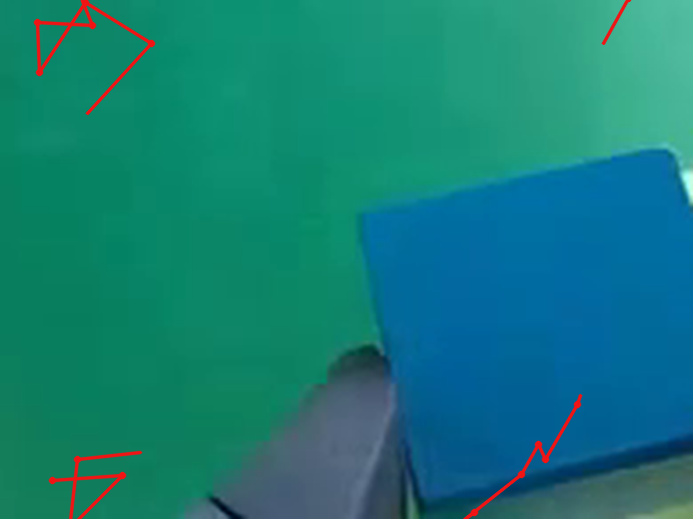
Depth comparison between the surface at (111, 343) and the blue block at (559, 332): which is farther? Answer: The farther one is the surface at (111, 343).
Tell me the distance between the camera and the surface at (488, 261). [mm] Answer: About 99 mm from the camera.
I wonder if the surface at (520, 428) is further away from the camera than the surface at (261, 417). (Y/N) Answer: N
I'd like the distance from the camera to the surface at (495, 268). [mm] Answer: Looks like 98 mm.
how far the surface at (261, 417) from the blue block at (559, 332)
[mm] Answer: Around 175 mm.
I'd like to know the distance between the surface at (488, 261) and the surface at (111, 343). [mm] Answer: I get 179 mm.
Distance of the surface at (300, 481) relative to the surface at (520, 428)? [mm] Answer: Close to 21 mm.
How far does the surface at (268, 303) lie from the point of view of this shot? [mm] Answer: Depth: 276 mm.
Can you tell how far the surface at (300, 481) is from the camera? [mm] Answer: Approximately 79 mm.
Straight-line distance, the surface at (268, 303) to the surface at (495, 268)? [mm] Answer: About 181 mm apart.
